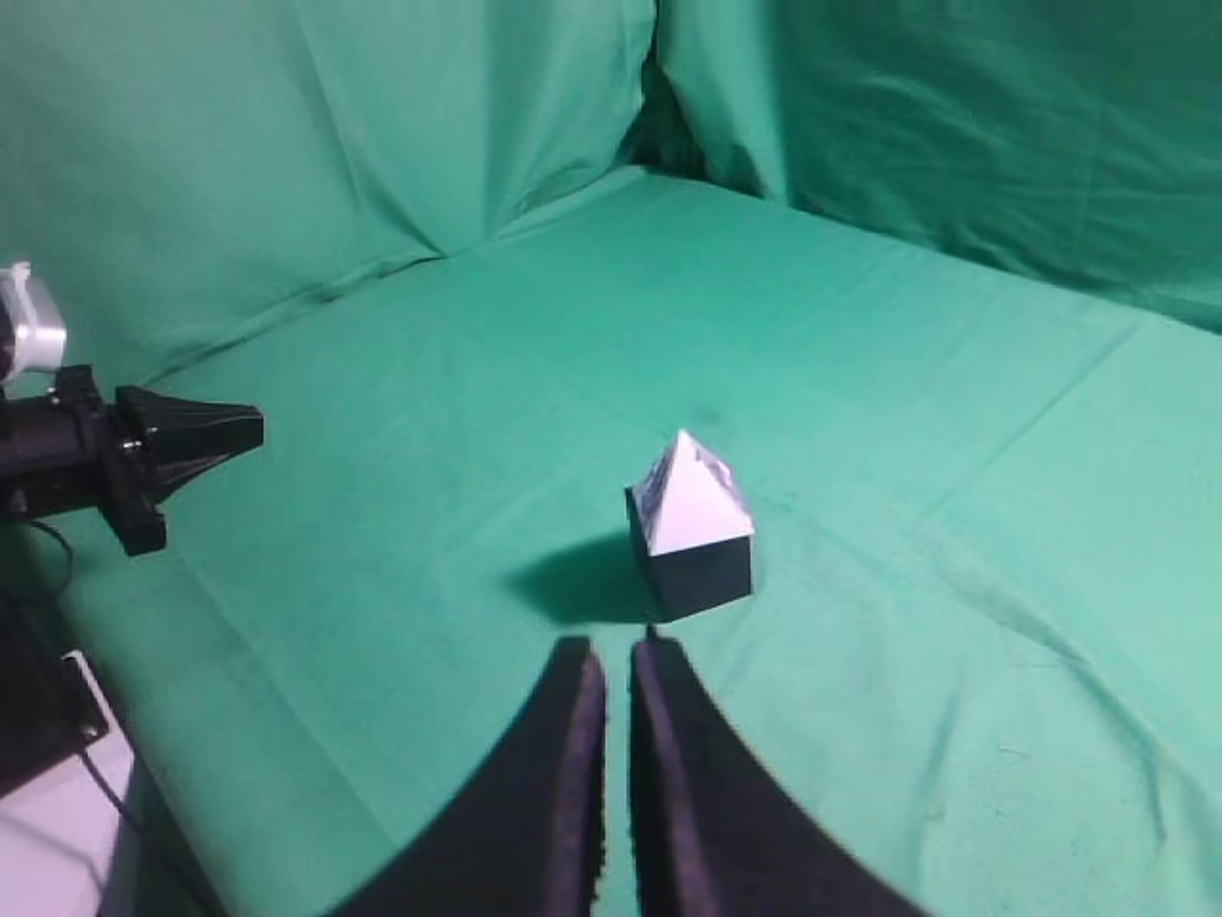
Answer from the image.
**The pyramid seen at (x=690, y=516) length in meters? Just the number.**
0.095

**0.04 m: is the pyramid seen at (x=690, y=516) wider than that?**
Yes

